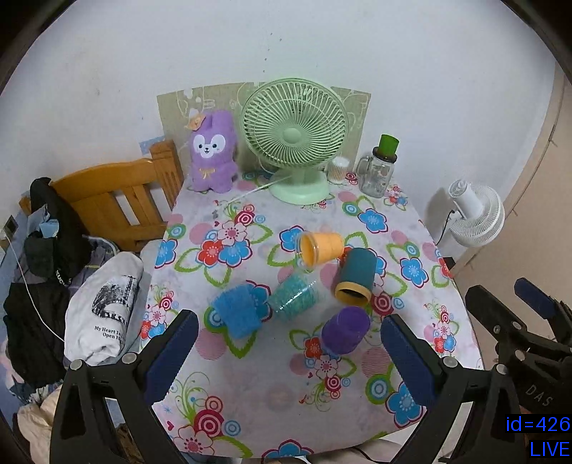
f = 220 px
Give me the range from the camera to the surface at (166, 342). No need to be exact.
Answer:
78 mm.
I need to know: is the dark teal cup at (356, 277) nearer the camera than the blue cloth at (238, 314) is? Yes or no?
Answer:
No.
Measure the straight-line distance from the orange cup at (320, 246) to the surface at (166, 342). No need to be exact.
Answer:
349 mm.
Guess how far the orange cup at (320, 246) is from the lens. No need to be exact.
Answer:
405 mm.
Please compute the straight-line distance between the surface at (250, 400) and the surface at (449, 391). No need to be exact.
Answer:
329 mm.
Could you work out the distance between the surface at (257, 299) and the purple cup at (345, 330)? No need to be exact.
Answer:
178 mm.
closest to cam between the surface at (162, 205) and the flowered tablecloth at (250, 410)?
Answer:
The flowered tablecloth at (250, 410).
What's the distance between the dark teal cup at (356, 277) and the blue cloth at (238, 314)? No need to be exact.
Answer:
212 mm.
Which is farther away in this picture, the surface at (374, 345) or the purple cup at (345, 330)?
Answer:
The surface at (374, 345).
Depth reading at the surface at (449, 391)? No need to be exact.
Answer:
48 mm.
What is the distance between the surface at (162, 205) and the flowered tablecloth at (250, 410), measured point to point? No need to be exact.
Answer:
716 mm.
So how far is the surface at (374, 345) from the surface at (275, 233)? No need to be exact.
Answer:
319 mm.
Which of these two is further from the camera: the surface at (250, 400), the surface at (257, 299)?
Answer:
The surface at (257, 299).
